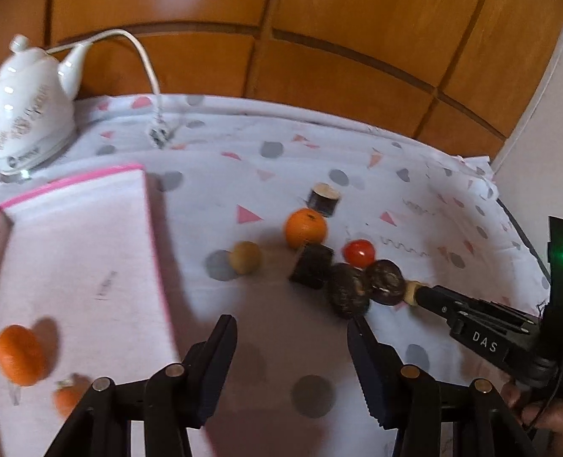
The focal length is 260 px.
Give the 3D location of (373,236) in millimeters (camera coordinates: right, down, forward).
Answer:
(106, 8, 286)

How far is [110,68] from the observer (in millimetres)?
296

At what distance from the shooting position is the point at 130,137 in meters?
0.307

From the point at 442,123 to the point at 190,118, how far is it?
551 millimetres

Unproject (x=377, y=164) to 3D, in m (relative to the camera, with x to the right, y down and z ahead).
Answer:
(0.150, -0.103, 0.381)

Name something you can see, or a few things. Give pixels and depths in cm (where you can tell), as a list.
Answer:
- white kettle (23, 101)
- pink tray (82, 188): 20.1 cm

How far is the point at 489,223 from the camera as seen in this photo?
1.408 feet

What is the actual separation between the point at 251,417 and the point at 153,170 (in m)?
0.254

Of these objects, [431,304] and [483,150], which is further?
[483,150]

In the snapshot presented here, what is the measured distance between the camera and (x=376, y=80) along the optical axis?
16.41 inches

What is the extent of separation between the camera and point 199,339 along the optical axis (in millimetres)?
156

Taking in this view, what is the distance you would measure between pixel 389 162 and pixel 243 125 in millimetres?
239

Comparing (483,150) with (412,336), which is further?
(483,150)

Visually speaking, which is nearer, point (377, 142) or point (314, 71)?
point (314, 71)

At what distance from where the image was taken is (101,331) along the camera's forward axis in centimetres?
13.7

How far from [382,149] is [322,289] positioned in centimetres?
36.9

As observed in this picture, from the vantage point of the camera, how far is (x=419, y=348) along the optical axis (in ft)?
0.627

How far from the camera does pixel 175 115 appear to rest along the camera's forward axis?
0.367 meters
